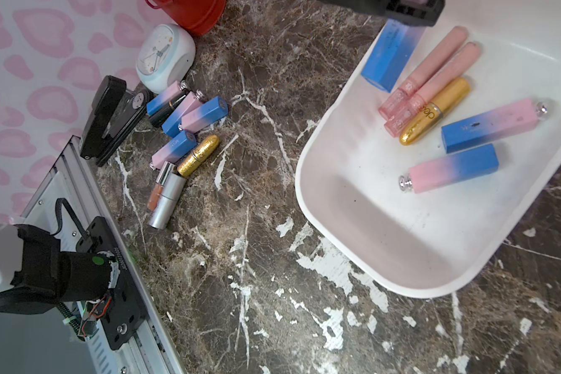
Measured in the wrist cam image, the pink-blue lipstick's vertical distance from the end effector's aim line is 8.7 centimetres up.
The lateral shift required before the jaws line up with the pink-blue lipstick is 5.1 centimetres to the right.
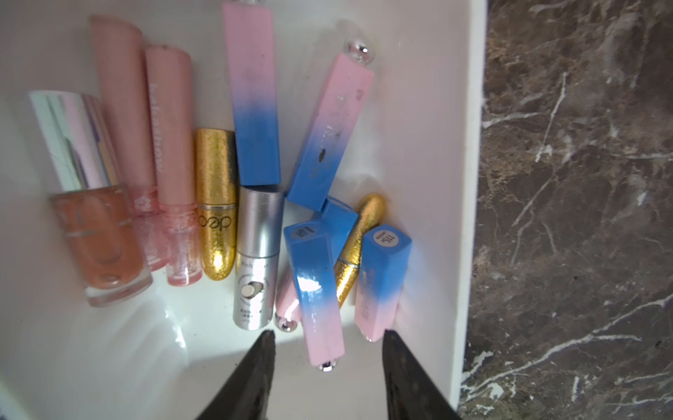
Measured in the wrist cam image, the storage box at pixel [470, 146]'s vertical distance from the end effector's aim line is 7.0 centimetres up.
The lateral shift required before the jaws line up with the storage box at pixel [470, 146] is 4.9 centimetres to the right.
